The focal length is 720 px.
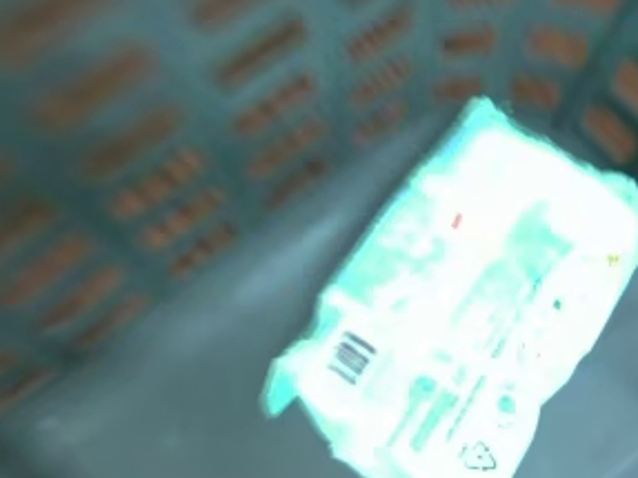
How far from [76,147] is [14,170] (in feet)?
0.043

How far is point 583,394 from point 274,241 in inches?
4.52

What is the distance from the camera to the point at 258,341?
24.5 centimetres

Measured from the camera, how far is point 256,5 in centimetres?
14.8

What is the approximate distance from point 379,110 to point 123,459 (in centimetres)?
14.0

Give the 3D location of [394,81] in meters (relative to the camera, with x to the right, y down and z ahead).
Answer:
(0.021, -0.044, 0.207)

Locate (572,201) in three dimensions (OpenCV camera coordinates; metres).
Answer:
(0.080, -0.012, 0.232)

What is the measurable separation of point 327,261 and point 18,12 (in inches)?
5.92

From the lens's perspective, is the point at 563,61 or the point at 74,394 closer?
the point at 563,61

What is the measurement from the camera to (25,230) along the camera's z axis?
15.6 cm

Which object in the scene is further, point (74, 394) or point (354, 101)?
point (74, 394)

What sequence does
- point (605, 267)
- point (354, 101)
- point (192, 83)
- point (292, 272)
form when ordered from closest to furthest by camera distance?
point (192, 83) → point (354, 101) → point (605, 267) → point (292, 272)

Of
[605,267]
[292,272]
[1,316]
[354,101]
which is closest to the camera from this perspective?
[1,316]

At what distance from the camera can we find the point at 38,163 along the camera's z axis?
0.143m

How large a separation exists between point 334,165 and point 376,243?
0.030 metres

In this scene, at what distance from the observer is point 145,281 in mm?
211

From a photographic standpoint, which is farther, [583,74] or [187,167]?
[583,74]

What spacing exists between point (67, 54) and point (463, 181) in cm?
14.3

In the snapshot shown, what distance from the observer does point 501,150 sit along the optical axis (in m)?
0.238

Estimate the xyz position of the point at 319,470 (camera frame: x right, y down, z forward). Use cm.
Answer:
(0.0, 7.6, 23.4)

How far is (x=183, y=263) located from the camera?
0.711ft

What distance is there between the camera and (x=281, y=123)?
189 mm

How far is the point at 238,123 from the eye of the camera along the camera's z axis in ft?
0.581
